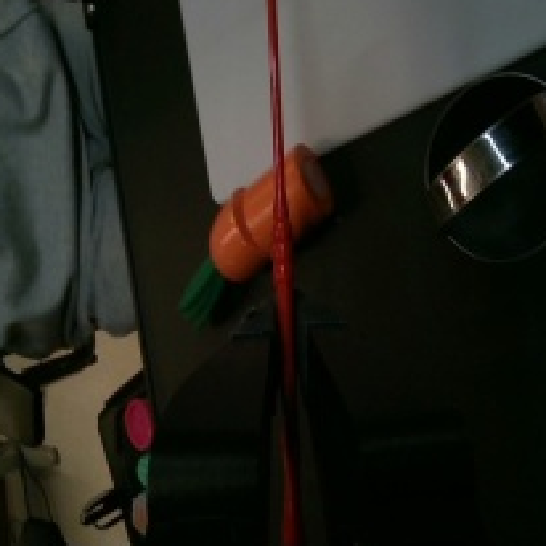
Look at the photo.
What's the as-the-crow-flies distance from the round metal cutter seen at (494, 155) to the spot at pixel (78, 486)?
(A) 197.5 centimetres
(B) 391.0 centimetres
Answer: A
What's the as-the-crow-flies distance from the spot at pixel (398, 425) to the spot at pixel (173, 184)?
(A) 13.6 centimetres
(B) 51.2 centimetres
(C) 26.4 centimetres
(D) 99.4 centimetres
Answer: C
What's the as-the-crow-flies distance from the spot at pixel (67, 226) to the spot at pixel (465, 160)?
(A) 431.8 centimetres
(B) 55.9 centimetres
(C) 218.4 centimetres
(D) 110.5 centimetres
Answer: B
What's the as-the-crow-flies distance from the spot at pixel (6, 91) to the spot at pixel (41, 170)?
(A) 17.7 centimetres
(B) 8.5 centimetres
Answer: B
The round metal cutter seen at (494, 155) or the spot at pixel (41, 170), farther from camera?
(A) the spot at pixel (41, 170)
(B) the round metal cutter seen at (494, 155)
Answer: A
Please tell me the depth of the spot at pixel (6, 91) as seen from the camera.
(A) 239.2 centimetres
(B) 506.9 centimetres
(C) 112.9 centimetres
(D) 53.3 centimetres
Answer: D
